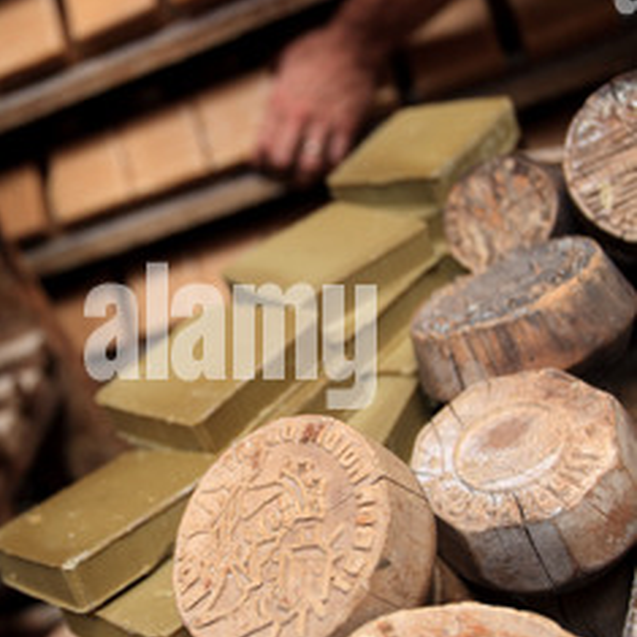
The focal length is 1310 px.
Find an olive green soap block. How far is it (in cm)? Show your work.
Location: (98, 529)
Edges: (6, 584), (207, 462)
Apparent size = √((207 - 6)² + (584 - 462)²) = 235 px
Real size ≈ 17.5 cm
Distance = focal length × real size / apparent size = 1310 × 17.5 / 235 = 97.6 cm
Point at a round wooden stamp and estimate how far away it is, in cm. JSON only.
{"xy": [299, 548], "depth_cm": 80.2}
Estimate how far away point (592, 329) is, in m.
0.892
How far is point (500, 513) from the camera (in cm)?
81.3
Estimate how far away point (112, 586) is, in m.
0.955
